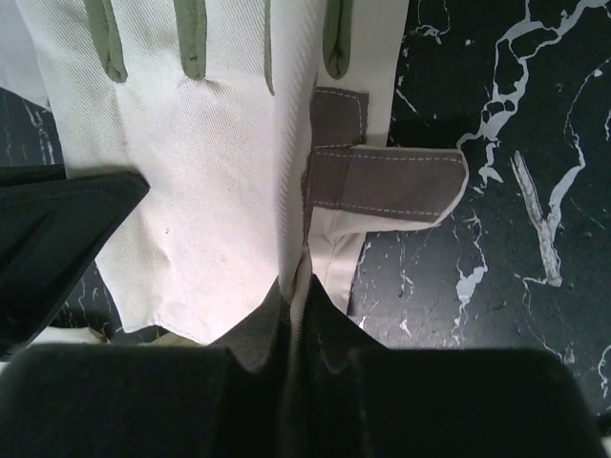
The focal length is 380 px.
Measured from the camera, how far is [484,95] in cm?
19.7

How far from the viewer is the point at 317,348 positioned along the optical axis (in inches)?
3.03

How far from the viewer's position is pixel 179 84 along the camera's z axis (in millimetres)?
122

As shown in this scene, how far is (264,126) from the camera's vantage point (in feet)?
0.394

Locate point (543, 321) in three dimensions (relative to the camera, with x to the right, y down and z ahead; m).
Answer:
(0.142, 0.053, 0.221)

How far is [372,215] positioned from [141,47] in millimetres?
142

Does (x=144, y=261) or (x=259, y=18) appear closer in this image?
(x=259, y=18)

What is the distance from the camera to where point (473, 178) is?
212 mm

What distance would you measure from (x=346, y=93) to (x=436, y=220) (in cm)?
9.0

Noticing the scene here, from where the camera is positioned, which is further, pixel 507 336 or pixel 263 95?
pixel 507 336

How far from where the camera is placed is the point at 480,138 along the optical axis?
204 millimetres

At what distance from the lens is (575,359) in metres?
0.221

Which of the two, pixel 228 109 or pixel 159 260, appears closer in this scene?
pixel 228 109

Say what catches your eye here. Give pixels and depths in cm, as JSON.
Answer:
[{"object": "cream-white glove", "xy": [190, 190], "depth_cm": 14.9}]

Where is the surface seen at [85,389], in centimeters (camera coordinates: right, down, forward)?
(-1.8, 1.3, 3.1)

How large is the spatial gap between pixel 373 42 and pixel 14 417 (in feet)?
0.721

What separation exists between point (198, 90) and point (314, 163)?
11.9 centimetres

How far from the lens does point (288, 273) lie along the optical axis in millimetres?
121
